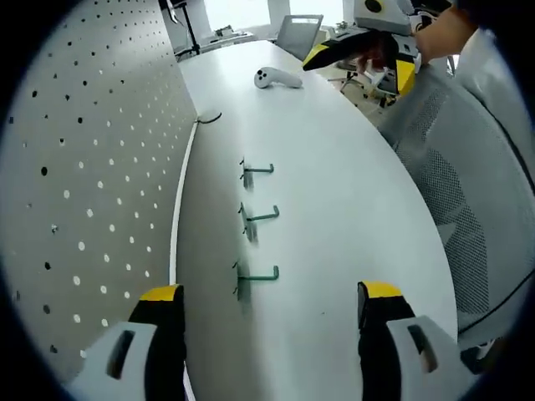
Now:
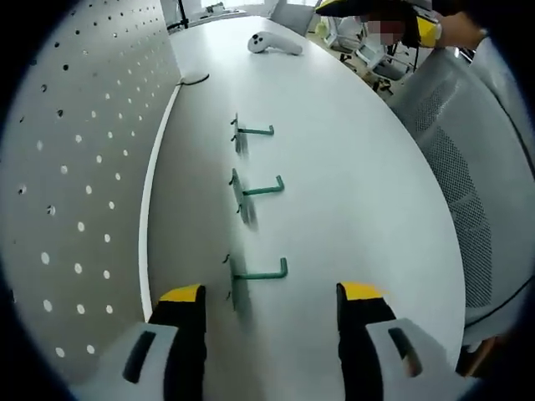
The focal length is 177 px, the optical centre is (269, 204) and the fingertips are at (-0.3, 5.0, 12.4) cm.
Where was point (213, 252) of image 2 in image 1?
[225, 261]
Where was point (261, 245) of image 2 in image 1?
[261, 256]
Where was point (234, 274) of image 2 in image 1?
[239, 276]
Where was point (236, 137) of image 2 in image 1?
[243, 176]
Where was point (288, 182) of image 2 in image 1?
[284, 210]
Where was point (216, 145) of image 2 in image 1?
[229, 182]
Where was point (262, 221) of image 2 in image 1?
[261, 239]
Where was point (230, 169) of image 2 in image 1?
[239, 202]
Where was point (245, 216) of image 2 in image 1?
[249, 236]
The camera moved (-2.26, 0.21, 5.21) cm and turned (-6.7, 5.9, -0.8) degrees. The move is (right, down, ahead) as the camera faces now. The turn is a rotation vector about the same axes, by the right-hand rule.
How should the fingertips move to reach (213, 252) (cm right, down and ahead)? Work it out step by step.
Match in image 1: (225, 261)
Lens distortion: small
Corrected for the turn = (225, 261) rotated by (6.7, -5.9, 0.8) degrees = (206, 240)
Disparity in y = 240 - 252 = -12 px
Pixels from centre = 240 - 204 = 36 px
Depth = (focal length · move down - pixels from centre · move ahead) / disparity = (177 · 0.21 - 36 · 5.21) / (-12) = (37.17 - 187.56) / (-12) = -150.39 / (-12) = 12.5 cm
Right of the camera ≈ -4.3 cm
Down from the camera ≈ 3.7 cm
From the fingertips = (right, down, depth) - fingertips = (-4.3, 3.7, 12.5) - (-0.3, 5.0, 12.4) = (-4.0, -1.3, 0.1) cm
Between the fingers? maybe
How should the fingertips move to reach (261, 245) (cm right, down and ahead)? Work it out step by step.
Match in image 1: (261, 256)
Lens distortion: small
Corrected for the turn = (261, 256) rotated by (6.7, -5.9, 0.8) degrees = (242, 234)
Disparity in x = 242 - 261 = -19 px
Pixels from centre = 242 - 269 = -27 px
Depth = (focal length · move right - pixels from centre · move ahead) / disparity = (177 · (-2.26) - (-27) · 5.21) / (-19) = (-400.02 - (-140.67)) / (-19) = -259.35 / (-19) = 13.7 cm
Right of the camera = (x - centre x) · depth / focal length = (261 - 269) · 13.7 / 177 = -0.6 cm
Down from the camera = (y - centre y) · depth / focal length = (245 - 204) · 13.7 / 177 = 3.2 cm
From the fingertips = (right, down, depth) - fingertips = (-0.6, 3.2, 13.7) - (-0.3, 5.0, 12.4) = (-0.3, -1.8, 1.3) cm
Between the fingers? no
